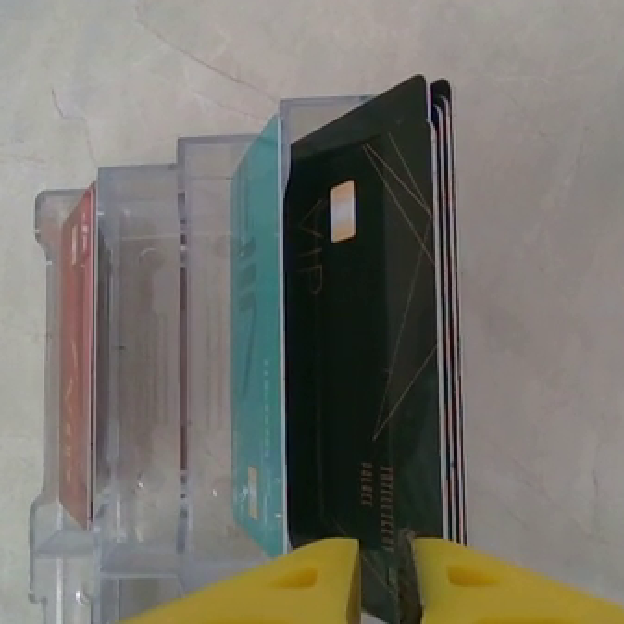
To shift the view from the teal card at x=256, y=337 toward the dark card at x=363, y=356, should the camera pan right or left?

Right

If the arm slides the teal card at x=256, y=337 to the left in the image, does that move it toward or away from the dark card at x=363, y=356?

Away from

